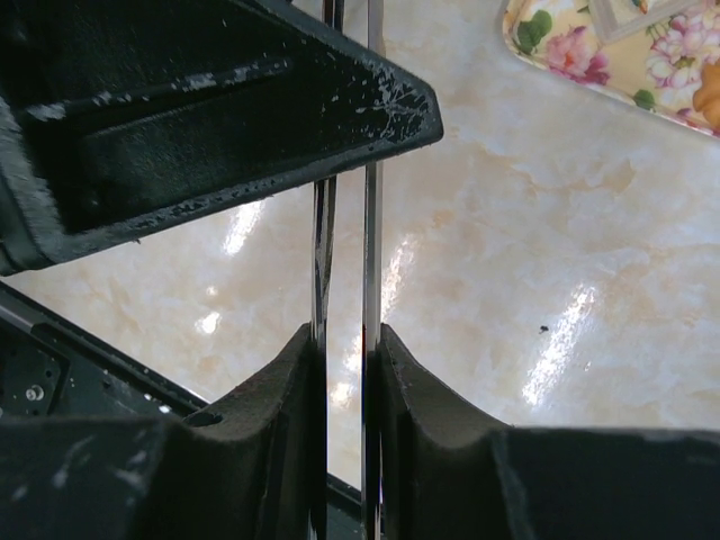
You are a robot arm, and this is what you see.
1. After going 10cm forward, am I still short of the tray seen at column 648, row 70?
Yes.
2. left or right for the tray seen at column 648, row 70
Right.
